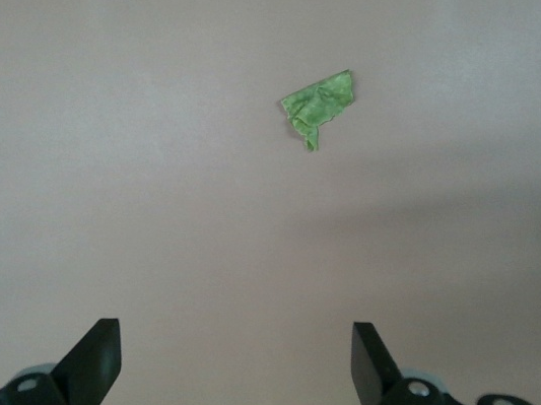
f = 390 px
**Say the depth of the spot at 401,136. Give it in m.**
0.613

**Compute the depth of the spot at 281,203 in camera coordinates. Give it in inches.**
24.8

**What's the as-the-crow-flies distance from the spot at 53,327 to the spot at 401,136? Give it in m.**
0.658

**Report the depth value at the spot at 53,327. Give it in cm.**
66.5

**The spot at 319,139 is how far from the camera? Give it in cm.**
61.4

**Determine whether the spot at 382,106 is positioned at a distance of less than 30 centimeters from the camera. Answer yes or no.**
no

